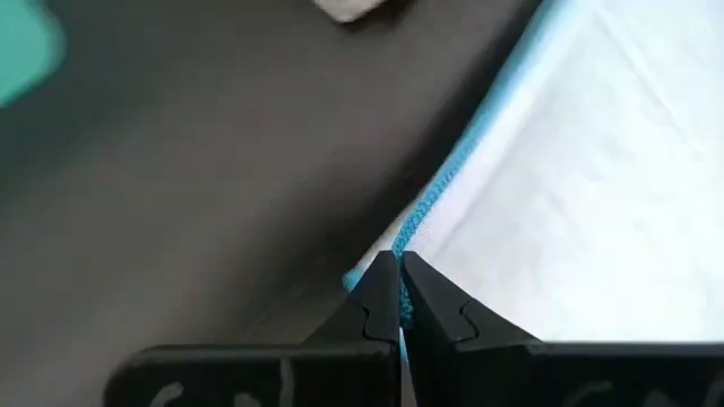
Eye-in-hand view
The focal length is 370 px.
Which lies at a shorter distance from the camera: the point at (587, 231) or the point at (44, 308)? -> point at (44, 308)
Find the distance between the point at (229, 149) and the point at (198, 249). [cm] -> 4.8
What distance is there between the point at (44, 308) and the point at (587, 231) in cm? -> 26.5
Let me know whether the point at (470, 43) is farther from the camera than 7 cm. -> Yes.
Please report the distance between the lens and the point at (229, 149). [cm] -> 17.0
